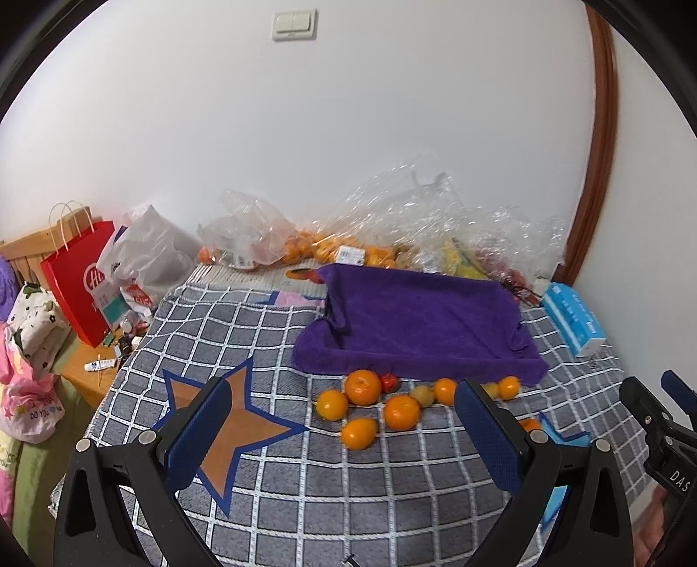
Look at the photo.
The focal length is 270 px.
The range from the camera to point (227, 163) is 49 centimeters.
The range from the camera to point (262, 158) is 49 centimeters.
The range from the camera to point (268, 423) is 26 centimeters.
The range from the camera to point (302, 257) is 55 centimeters.
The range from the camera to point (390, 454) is 24 centimeters.
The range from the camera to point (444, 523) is 18 centimeters.
